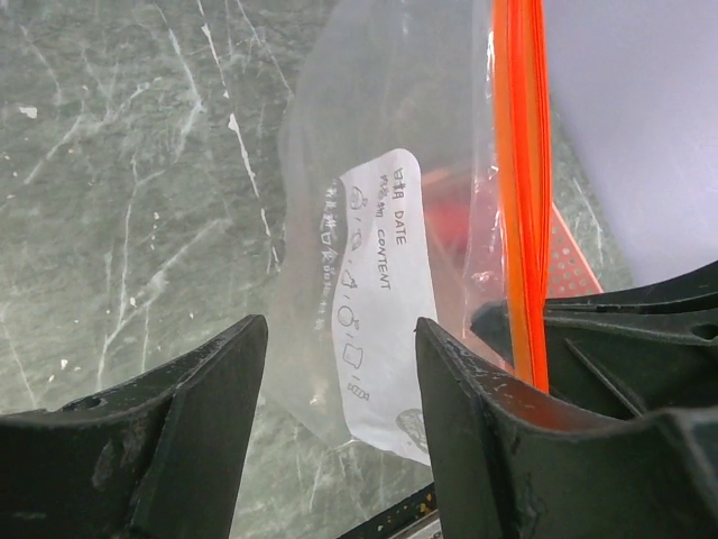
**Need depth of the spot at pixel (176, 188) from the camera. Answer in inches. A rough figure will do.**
16 in

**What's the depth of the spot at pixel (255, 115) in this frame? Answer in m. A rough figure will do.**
0.48 m

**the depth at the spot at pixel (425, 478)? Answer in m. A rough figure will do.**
0.44 m

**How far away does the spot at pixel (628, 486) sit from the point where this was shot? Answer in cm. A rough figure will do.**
4 cm

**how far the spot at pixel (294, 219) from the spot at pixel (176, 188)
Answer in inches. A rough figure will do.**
5 in

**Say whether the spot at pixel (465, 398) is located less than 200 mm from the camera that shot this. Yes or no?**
Yes

